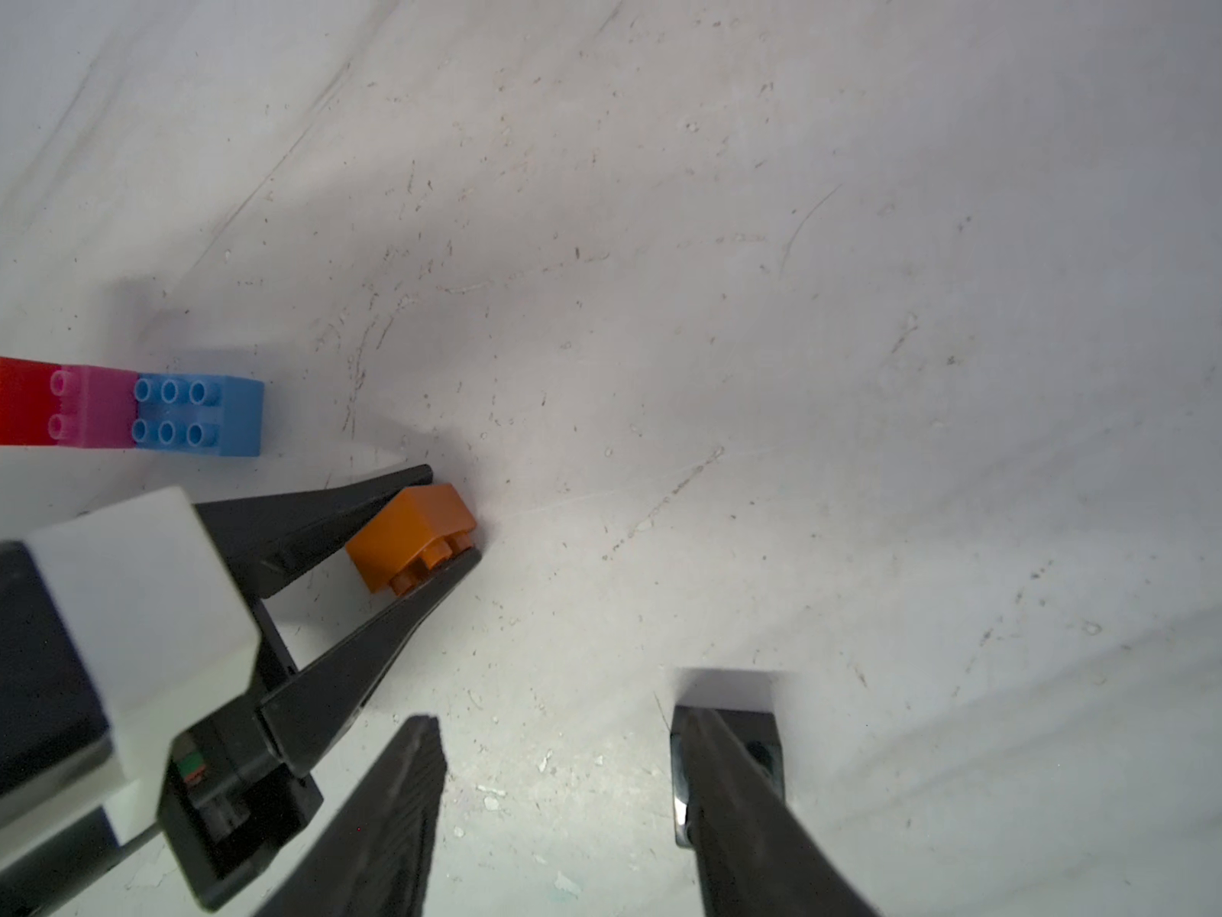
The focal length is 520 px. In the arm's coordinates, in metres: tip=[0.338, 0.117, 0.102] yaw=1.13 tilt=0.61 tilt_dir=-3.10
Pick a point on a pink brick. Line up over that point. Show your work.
Pink brick: at (94, 418)
Where the gripper would land: (636, 623)
Offset right in the image ≈ -0.215 m
Offset up in the image ≈ 0.068 m
Image right, in the arm's axes = (cos(yaw), sin(yaw)) = (cos(1.13), sin(1.13)) = (0.427, 0.904)
Image up, in the arm's axes = (-sin(yaw), cos(yaw)) = (-0.904, 0.427)
Move = offset right · image right + offset up · image up = -0.215 · (0.427, 0.904) + 0.068 · (-0.904, 0.427) = (-0.153, -0.165) m
Goal = tip + move = (0.338, 0.117) + (-0.153, -0.165) = (0.185, -0.048) m
Distance to move = √((-0.153)² + (-0.165)²) = 0.225 m
Already lined up (within 0.02 m)? 0.225 ≥ 0.02, so no
